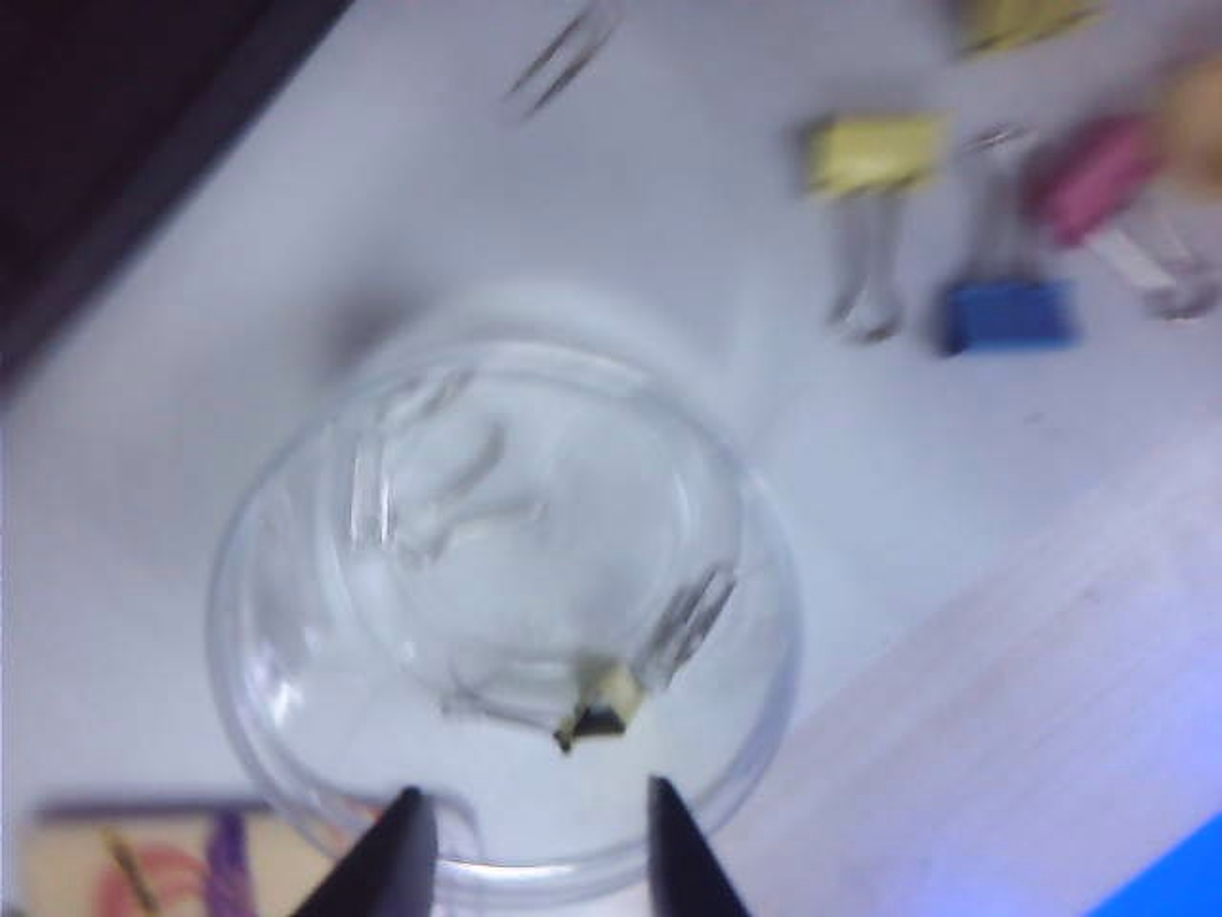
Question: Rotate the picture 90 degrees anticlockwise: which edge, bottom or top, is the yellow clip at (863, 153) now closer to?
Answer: top

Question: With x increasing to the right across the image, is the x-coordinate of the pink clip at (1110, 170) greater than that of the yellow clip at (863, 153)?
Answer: yes

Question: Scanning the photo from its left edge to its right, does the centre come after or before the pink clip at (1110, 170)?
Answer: before

